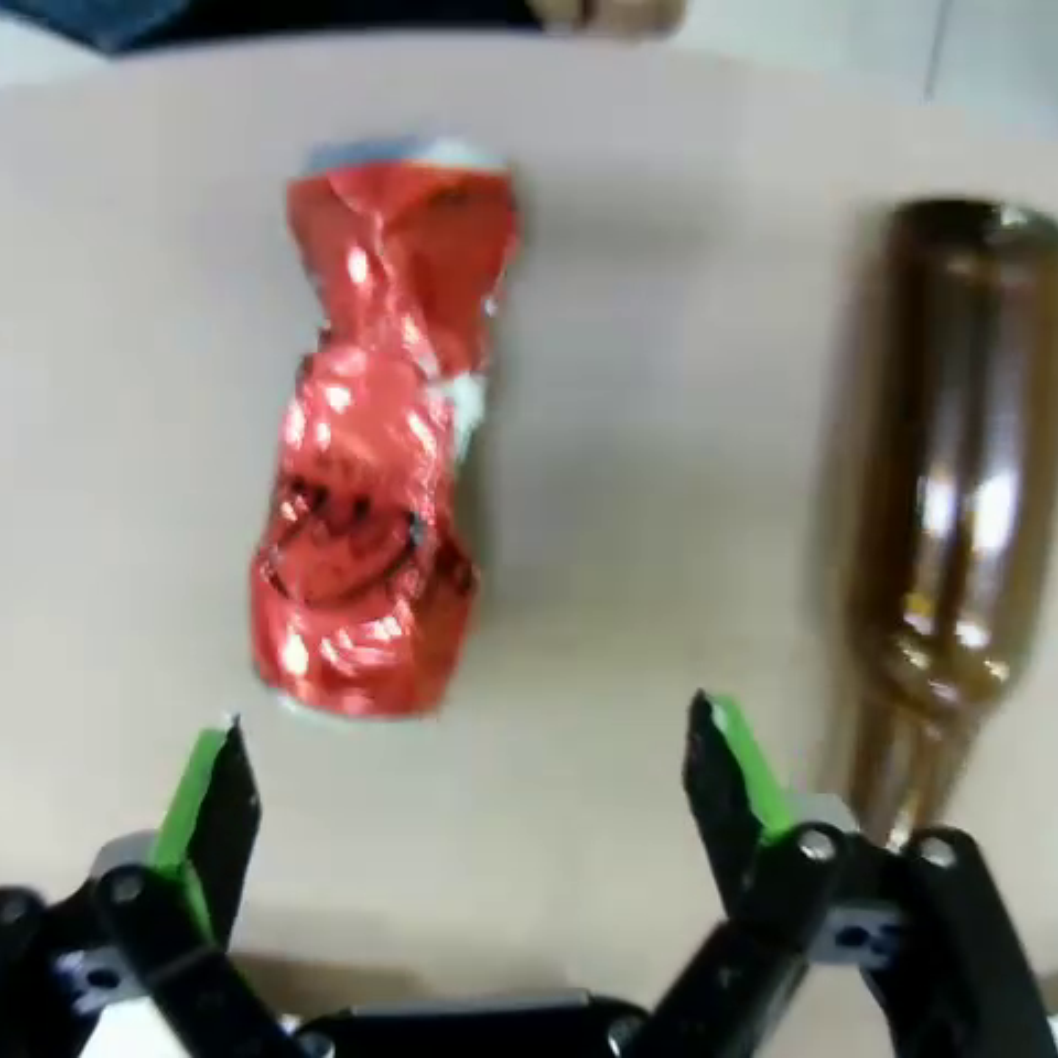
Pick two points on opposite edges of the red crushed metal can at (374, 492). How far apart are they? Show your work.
True size: about 12.9 cm
Opposite edges: (352, 717), (409, 142)
Size in the image = sqrt((409 - 352)^2 + (717 - 142)^2) = 578 px
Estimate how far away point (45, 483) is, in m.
0.24
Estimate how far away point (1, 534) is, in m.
0.24
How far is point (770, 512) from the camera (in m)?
0.21
